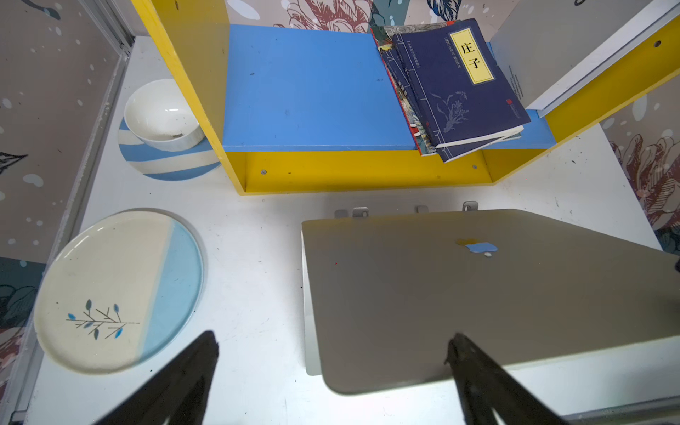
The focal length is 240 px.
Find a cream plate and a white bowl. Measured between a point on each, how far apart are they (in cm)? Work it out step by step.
Cream plate: pixel (119, 293), depth ≈ 34.3 cm
White bowl: pixel (161, 121), depth ≈ 42.0 cm
Difference in the image plane ≈ 25.7 cm
Depth difference = 42.0 - 34.3 = 7.7 cm
Total distance = √(difference in the image plane² + depth difference²) = √(25.7² + 7.7²) = 26.8 cm
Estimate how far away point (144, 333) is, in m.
0.331
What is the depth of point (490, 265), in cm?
20.4
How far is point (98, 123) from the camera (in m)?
0.482
